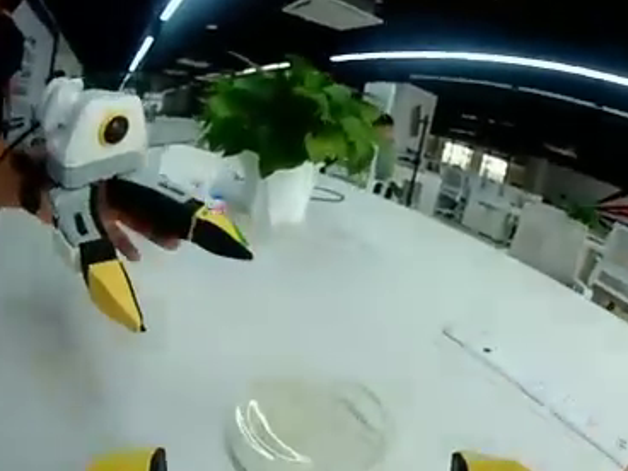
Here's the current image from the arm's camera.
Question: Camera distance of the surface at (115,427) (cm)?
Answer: 17.7 centimetres.

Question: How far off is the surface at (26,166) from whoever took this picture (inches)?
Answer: 8.5 inches.

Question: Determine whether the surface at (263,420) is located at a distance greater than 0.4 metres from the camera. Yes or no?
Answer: No.

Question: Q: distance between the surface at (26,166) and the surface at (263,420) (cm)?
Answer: 26.6 centimetres.

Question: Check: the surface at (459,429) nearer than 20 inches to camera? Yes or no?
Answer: Yes.

